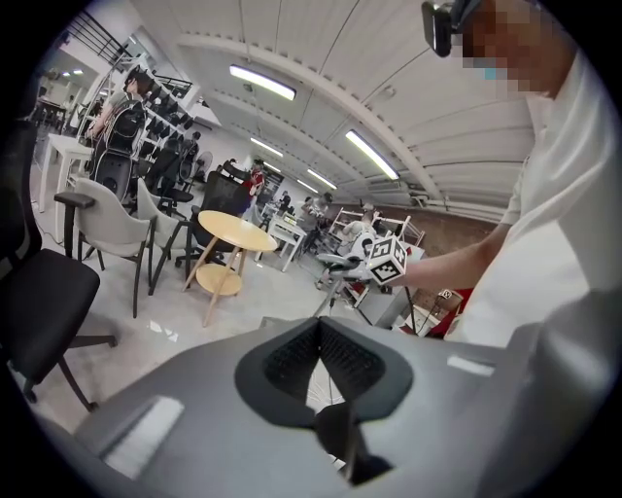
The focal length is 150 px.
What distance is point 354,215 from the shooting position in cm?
447.0

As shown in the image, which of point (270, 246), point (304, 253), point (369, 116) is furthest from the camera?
point (304, 253)

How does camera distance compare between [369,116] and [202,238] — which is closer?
[202,238]

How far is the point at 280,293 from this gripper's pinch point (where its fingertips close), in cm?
186.7

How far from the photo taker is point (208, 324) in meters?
0.877

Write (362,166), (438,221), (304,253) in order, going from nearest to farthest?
(438,221)
(362,166)
(304,253)

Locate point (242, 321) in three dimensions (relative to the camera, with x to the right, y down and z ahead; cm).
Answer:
(-61.3, 63.6, 110.0)

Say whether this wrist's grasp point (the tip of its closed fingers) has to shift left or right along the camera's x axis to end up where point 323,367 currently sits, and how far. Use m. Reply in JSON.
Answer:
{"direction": "right", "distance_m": 0.065}

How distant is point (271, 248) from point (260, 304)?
0.792m

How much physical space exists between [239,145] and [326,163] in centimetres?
325.5

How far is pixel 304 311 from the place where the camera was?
1.727m

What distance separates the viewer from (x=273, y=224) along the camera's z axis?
219.1cm

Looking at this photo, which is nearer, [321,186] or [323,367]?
[323,367]

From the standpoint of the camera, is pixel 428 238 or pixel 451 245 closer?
pixel 451 245

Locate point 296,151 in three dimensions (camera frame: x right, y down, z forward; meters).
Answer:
(-0.582, -3.138, 4.316)

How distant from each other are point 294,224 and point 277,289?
3.707 feet

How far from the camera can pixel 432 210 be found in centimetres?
251.7

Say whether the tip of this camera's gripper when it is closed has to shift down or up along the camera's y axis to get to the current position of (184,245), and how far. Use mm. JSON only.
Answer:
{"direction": "up", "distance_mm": 62}

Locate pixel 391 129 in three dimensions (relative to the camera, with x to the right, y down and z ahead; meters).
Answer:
(1.190, -1.823, 1.778)

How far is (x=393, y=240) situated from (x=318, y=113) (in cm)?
310.2

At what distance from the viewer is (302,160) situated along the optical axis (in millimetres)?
4744

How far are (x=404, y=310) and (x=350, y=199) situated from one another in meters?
3.964

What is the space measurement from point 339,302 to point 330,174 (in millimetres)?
4246

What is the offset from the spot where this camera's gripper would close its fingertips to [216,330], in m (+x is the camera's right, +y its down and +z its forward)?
(-0.730, 0.560, 0.766)

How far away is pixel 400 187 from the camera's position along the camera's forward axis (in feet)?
9.021

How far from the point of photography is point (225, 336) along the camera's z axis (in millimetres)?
885

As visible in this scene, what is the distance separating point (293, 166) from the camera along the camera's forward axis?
481.0cm
